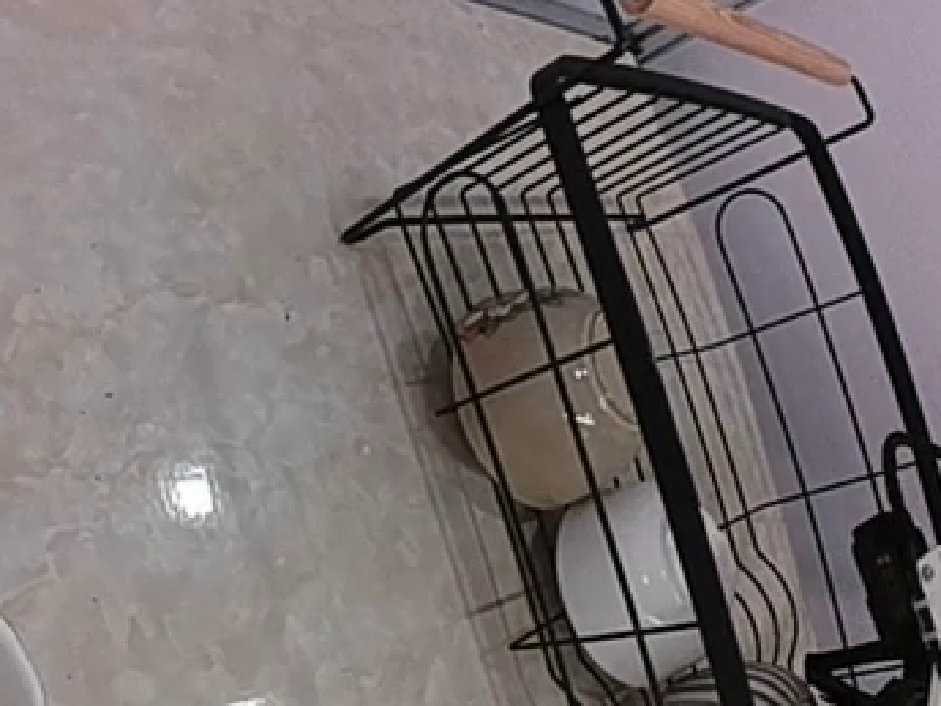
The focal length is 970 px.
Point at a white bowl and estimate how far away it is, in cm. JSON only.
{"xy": [590, 590], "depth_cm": 44.9}
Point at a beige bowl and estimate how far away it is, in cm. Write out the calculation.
Pixel: (535, 440)
Endpoints: (511, 296), (572, 500)
Size in the image = √((572 - 511)² + (500 - 296)²) = 213 px
Physical size ≈ 10.3 cm
Distance = focal length · physical size / size in the image = 970 · 10.3 / 213 = 46.9 cm
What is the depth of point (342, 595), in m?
0.42
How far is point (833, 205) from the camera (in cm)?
56.0
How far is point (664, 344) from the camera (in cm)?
64.9
